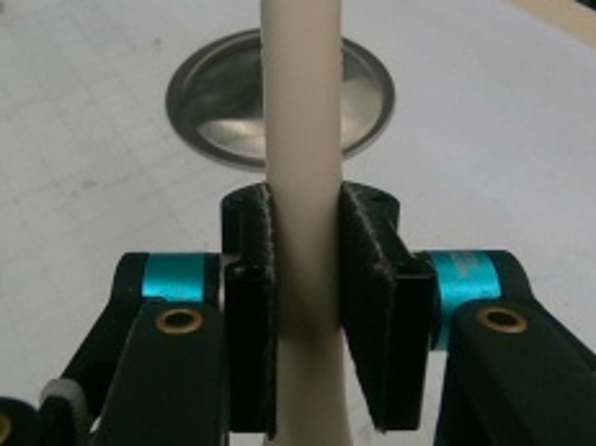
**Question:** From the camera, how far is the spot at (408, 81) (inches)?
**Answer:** About 14.7 in

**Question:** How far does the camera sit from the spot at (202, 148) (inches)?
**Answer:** About 12.9 in

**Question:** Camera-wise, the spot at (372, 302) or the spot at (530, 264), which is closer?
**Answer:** The spot at (372, 302)

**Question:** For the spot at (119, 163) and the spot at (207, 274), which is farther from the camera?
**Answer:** The spot at (119, 163)

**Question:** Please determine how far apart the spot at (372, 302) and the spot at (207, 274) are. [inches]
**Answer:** About 1.0 in

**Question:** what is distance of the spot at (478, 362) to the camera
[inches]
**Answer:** About 2.5 in

